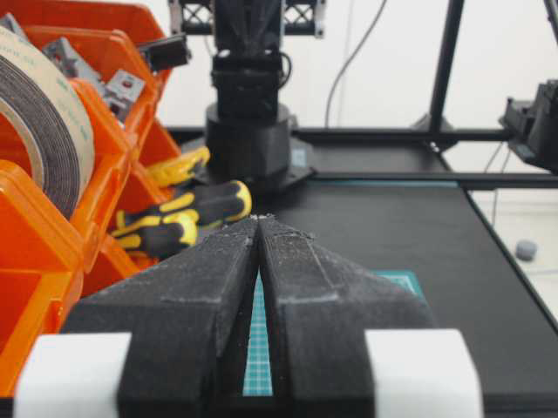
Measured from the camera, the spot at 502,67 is 1976mm away.
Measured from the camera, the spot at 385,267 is 112mm away.
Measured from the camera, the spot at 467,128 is 971mm away.
